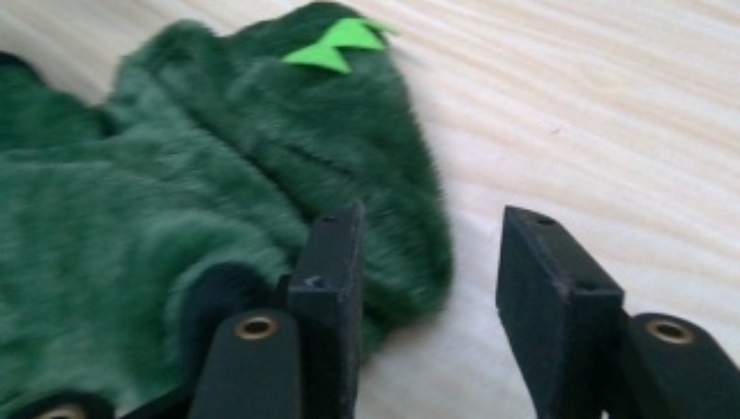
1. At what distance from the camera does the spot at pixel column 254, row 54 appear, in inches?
about 6.5 inches
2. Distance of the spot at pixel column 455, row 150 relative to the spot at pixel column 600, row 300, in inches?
about 4.8 inches
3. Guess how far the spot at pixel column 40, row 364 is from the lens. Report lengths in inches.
about 4.0 inches
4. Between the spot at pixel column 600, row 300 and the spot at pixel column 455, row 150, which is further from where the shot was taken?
the spot at pixel column 455, row 150
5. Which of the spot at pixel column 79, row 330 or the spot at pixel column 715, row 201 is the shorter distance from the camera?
the spot at pixel column 79, row 330
